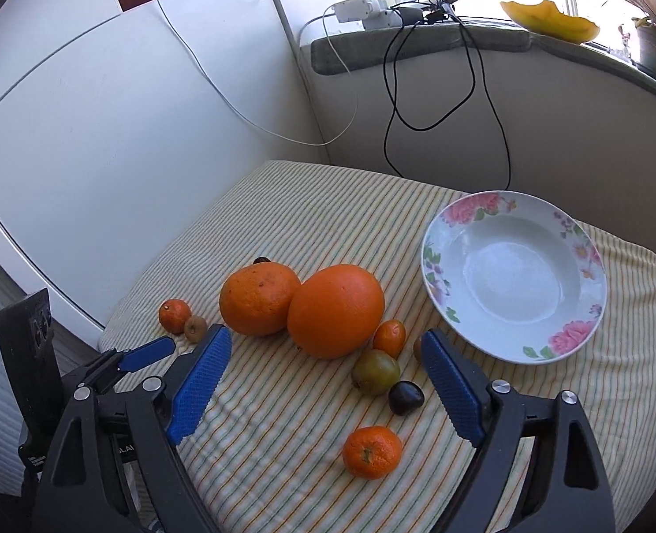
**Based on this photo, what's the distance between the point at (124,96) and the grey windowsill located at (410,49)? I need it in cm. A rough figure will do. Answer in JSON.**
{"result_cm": 44}

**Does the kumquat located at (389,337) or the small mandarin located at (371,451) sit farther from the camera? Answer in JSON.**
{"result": "kumquat"}

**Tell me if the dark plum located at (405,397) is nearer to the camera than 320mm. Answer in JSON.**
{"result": true}

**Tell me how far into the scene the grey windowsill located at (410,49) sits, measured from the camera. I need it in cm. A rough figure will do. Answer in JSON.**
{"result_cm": 32}

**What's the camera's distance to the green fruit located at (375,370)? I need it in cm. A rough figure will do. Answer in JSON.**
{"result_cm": 17}

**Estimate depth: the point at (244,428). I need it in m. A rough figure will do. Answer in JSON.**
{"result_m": 0.18}

